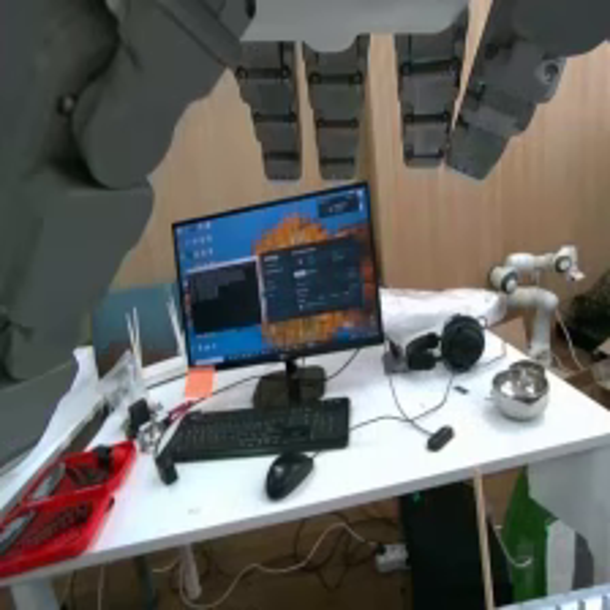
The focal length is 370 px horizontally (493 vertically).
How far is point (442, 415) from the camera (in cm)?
82.3
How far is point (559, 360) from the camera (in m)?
2.583
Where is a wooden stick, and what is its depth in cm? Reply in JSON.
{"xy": [480, 499], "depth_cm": 28.6}
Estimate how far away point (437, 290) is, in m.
2.549
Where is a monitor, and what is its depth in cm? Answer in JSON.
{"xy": [287, 281], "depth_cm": 100.4}
